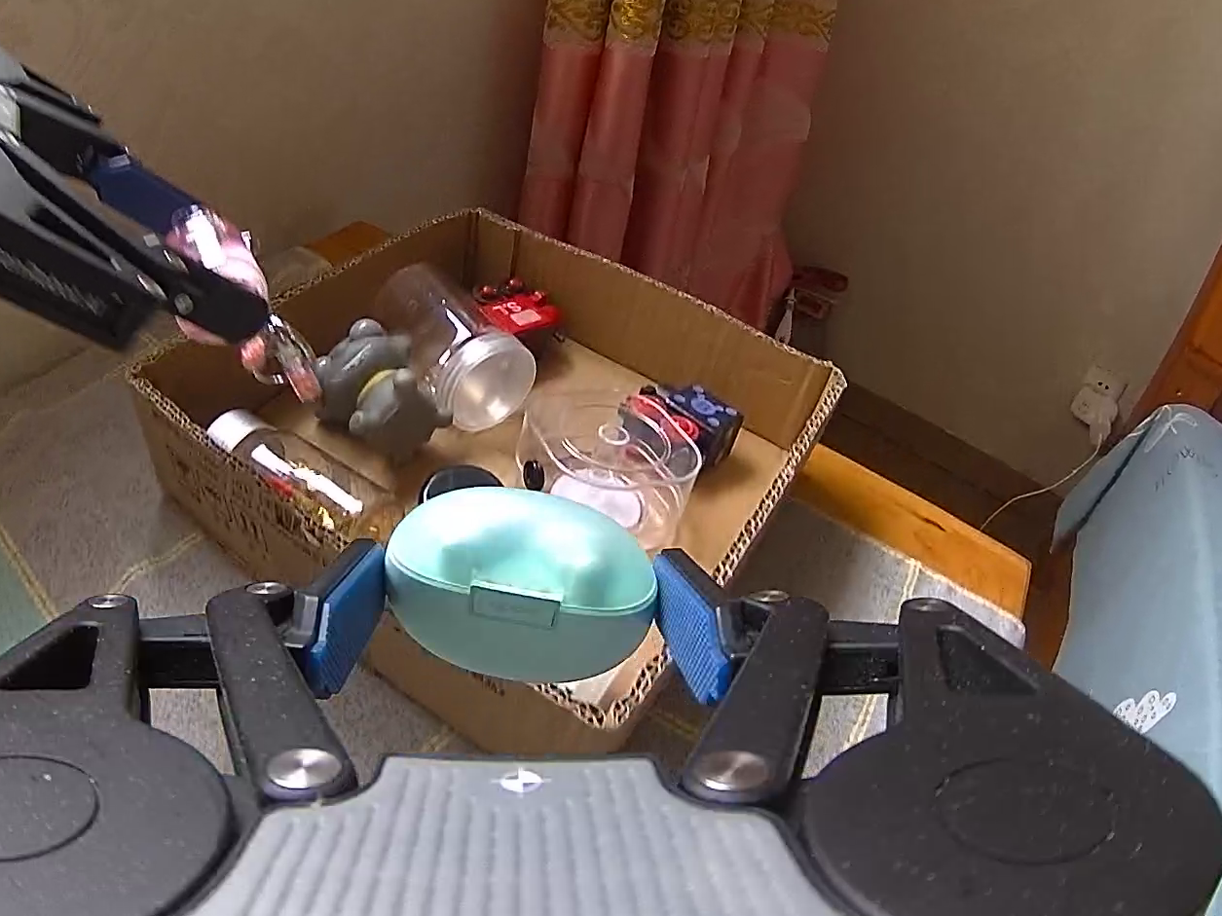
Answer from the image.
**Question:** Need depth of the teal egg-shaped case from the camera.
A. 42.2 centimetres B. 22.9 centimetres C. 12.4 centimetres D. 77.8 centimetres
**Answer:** C

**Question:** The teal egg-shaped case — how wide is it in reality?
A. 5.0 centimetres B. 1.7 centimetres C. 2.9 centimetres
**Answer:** A

